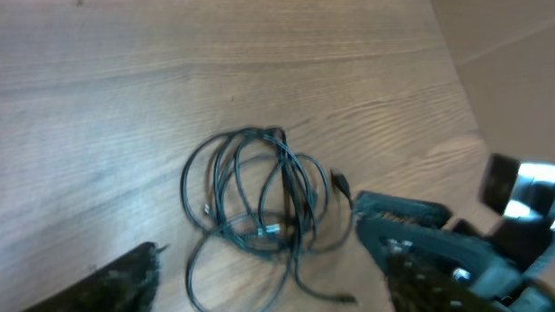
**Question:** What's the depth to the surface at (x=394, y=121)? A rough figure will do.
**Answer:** 529 mm

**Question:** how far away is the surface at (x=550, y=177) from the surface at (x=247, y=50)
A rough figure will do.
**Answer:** 340 mm

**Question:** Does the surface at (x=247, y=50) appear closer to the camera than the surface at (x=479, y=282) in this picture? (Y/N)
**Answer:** N

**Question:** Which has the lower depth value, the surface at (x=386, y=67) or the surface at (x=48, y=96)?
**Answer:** The surface at (x=48, y=96)

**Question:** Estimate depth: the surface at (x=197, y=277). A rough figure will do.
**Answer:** 301 mm

